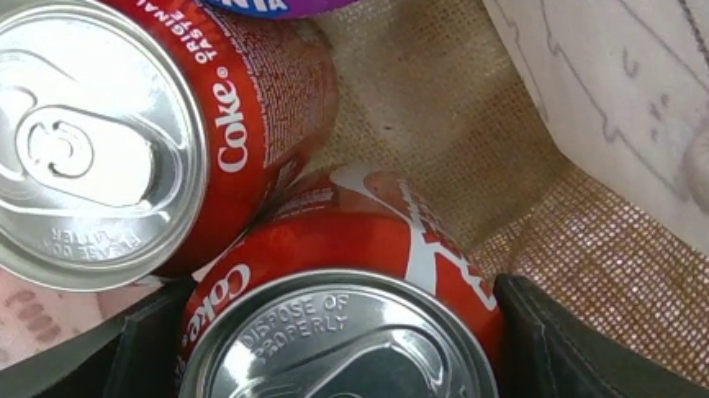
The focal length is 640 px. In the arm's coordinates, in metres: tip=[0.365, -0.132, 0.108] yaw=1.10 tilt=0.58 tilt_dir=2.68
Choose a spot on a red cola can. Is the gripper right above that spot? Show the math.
Red cola can: pixel (339, 344)
Where the gripper would land: (349, 289)
Error right in the picture: about 0.001 m
Error up in the picture: about 0.011 m, after correcting for the viewing angle (in raw pixels, the point is below the landing spot)
Picture right, in the arm's axes = (cos(yaw), sin(yaw)) = (cos(1.10), sin(1.10)) = (0.454, 0.891)
Picture up, in the arm's axes = (-sin(yaw), cos(yaw)) = (-0.891, 0.454)
Move = error right * picture right + error up * picture up = 0.001 * (0.454, 0.891) + 0.011 * (-0.891, 0.454) = (-0.009, 0.006) m
New position = tip + move = (0.365, -0.132) + (-0.009, 0.006) = (0.356, -0.126) m
Length of the move = sqrt((-0.009)^2 + 0.006^2) = 0.011 m
Lined up (within 0.02 m)? 0.011 < 0.02, so yes
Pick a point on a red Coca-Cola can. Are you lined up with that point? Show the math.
Red Coca-Cola can: pixel (110, 126)
Where the gripper would land: (349, 289)
Error right in the picture: about -0.041 m
Error up in the picture: about 0.042 m
Picture right, in the arm's axes = (cos(yaw), sin(yaw)) = (cos(1.10), sin(1.10)) = (0.454, 0.891)
Picture up, in the arm's axes = (-sin(yaw), cos(yaw)) = (-0.891, 0.454)
Move = error right * picture right + error up * picture up = -0.041 * (0.454, 0.891) + 0.042 * (-0.891, 0.454) = (-0.056, -0.017) m
New position = tip + move = (0.365, -0.132) + (-0.056, -0.017) = (0.309, -0.149) m
Length of the move = sqrt((-0.056)^2 + (-0.017)^2) = 0.059 m
Lined up (within 0.02 m)? 0.059 >= 0.02, so no
